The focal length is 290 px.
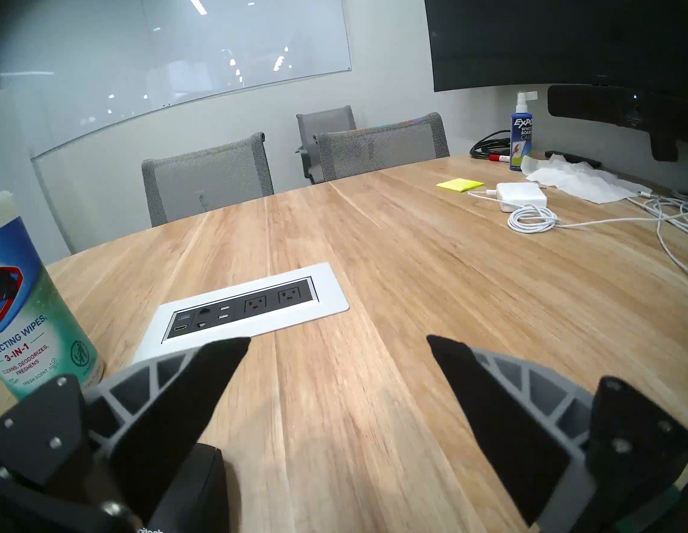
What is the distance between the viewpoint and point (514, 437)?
0.212 feet

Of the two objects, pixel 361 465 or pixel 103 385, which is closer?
pixel 103 385

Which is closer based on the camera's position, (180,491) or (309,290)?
(180,491)

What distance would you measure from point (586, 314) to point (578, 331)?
1.12 inches

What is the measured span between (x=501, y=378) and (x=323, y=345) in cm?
22.0

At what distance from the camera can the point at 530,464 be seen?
59mm

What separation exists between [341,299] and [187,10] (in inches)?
104.90

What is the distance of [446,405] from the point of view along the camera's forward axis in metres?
0.204

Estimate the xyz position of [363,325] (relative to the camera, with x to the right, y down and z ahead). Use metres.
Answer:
(0.020, 0.059, 0.295)

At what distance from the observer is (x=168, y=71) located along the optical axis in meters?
1.899

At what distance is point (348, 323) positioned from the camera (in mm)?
300

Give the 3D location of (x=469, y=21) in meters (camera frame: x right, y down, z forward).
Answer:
(0.391, -0.759, 0.771)

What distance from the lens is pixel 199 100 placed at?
6.747 feet

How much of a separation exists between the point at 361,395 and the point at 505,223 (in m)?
0.372

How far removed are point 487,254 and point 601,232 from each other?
0.190 m

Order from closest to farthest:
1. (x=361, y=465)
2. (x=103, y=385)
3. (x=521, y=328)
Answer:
(x=103, y=385)
(x=361, y=465)
(x=521, y=328)

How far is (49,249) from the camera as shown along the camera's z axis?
184.0 cm

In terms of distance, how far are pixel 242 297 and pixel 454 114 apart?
1.261m

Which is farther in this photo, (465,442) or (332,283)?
(332,283)

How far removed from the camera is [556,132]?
0.768 metres

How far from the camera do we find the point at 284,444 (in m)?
0.195

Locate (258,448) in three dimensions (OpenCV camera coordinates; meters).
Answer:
(-0.061, 0.130, 0.194)

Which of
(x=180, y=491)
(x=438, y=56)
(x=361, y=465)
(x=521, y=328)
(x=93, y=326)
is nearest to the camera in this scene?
(x=180, y=491)
